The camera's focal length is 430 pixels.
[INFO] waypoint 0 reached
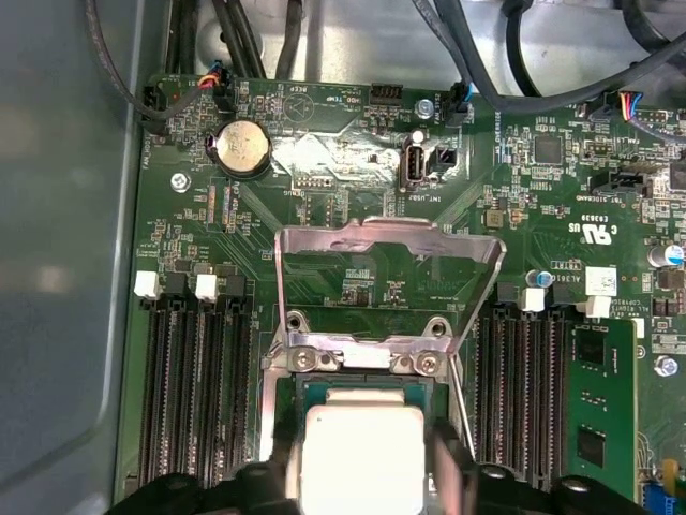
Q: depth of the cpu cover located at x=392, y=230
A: 16.6 cm
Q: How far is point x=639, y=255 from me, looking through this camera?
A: 17.1 cm
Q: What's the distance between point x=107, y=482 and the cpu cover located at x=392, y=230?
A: 14.0 cm
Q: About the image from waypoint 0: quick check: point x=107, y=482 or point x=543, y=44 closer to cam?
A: Point x=107, y=482
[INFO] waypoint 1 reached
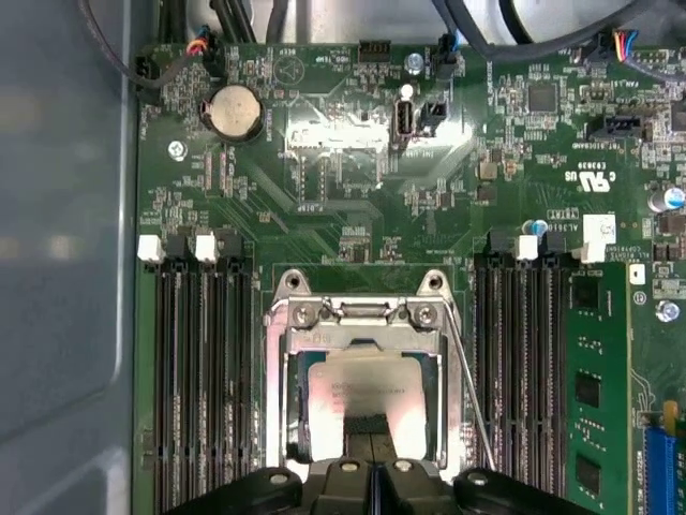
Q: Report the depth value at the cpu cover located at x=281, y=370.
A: 16.3 cm
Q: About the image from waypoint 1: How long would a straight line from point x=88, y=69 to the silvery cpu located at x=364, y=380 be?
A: 14.4 cm
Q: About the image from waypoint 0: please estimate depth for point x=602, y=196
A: 17.3 cm
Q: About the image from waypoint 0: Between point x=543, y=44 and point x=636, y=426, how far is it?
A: 16.2 cm
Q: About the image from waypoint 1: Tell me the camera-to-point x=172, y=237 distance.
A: 15.0 cm
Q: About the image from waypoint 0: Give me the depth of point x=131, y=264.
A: 16.1 cm
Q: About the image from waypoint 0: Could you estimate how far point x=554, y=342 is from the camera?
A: 16.2 cm
